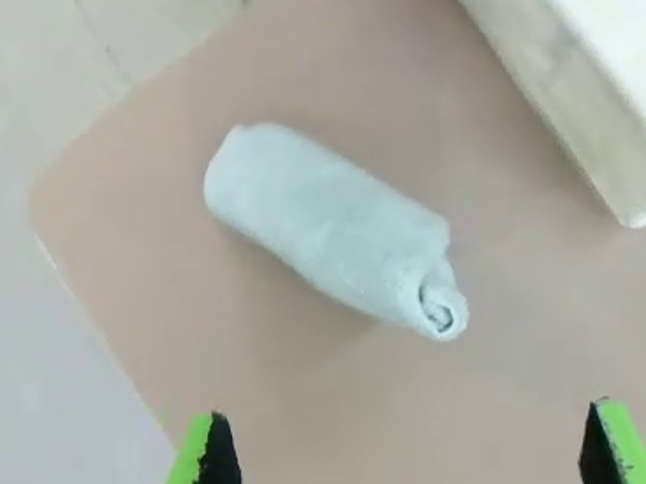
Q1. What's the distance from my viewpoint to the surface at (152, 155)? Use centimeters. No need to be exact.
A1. 50 cm

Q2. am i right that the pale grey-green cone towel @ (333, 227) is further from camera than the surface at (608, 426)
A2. yes

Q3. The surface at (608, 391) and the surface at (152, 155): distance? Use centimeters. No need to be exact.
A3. 41 cm

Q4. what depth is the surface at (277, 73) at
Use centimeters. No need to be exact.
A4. 50 cm

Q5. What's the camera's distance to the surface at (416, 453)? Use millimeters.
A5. 476 mm

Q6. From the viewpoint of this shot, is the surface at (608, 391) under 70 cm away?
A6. yes

